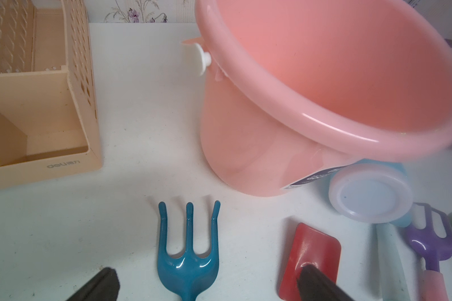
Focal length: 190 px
Measuring the gap starting at the gripper and ending at the red trowel, which direction would the ruler point, from the camera's view, right or left?
1) right
2) left
1)
Looking through the wrist camera, on which side of the gripper would you find the red trowel: left or right?
1) right
2) left
1)
